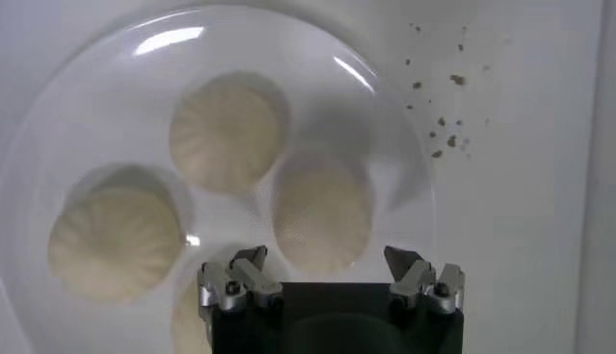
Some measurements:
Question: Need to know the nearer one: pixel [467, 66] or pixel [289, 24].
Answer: pixel [289, 24]

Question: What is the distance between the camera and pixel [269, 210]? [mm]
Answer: 262 mm

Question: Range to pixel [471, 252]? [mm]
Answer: 300 mm

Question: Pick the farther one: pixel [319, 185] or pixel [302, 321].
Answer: pixel [319, 185]

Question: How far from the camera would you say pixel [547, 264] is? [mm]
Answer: 313 mm

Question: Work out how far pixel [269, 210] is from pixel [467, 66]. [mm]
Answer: 220 mm

